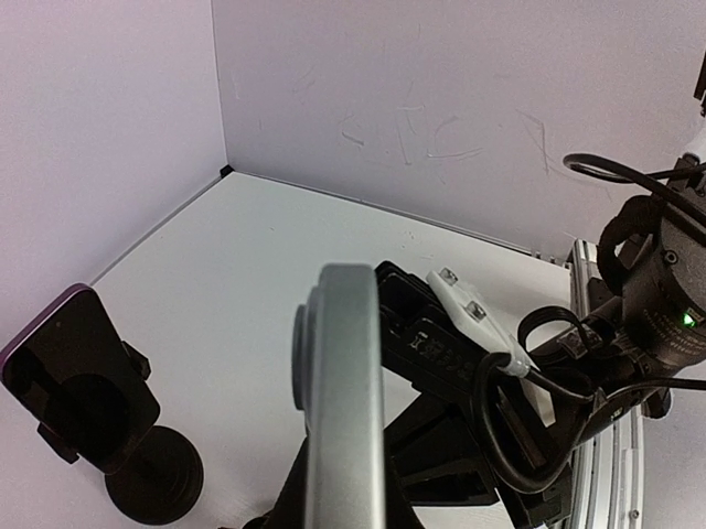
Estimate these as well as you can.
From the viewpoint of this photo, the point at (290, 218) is 66.0 centimetres away.
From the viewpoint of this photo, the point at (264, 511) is 30.2 centimetres away.
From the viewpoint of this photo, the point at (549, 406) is 13.2 centimetres away.
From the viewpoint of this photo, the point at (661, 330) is 10.0 centimetres away.
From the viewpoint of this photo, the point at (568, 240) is 60.3 centimetres away.
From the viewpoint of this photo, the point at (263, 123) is 72.4 centimetres away.
